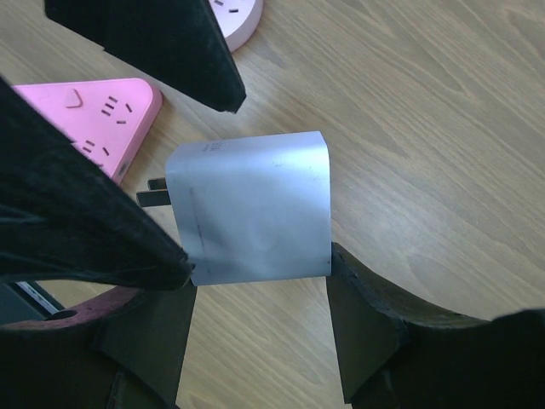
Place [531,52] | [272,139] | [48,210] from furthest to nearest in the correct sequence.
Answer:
1. [531,52]
2. [272,139]
3. [48,210]

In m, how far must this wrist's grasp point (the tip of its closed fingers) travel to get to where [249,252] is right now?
0.023

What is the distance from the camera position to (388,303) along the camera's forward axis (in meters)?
0.080

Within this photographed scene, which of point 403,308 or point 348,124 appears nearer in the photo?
point 403,308

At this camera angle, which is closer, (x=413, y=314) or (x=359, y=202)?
(x=413, y=314)

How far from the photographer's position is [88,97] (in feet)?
0.907

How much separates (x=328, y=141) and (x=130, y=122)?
0.558 feet

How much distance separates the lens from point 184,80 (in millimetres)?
133

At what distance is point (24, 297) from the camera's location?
334mm

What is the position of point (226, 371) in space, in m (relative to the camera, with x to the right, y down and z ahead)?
(-0.045, 0.157, 0.321)

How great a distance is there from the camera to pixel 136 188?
0.317 meters

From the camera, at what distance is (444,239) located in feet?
0.965

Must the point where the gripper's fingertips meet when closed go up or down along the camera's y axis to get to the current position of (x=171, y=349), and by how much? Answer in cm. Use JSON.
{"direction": "down", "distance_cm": 2.7}

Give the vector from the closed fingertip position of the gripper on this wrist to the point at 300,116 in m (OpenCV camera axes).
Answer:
(0.028, -0.100, 0.150)

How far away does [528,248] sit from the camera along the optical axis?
11.35 inches

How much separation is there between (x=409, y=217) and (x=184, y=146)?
0.751 ft

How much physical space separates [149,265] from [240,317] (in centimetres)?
25.5

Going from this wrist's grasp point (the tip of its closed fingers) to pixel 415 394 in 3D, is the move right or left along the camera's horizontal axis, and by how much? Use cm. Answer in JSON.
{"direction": "right", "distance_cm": 3.0}

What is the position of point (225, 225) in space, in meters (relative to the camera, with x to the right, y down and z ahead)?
(-0.018, 0.007, 0.121)

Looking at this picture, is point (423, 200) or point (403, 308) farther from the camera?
point (423, 200)

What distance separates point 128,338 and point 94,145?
25.1cm

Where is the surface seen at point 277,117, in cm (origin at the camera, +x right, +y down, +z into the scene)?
(0.3, -8.0, 30.1)

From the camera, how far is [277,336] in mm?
314

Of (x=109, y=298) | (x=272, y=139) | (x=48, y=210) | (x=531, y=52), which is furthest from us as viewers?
(x=531, y=52)

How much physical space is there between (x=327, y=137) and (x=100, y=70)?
0.727ft

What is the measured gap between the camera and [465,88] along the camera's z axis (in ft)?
0.933

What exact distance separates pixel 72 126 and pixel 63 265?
0.251 m
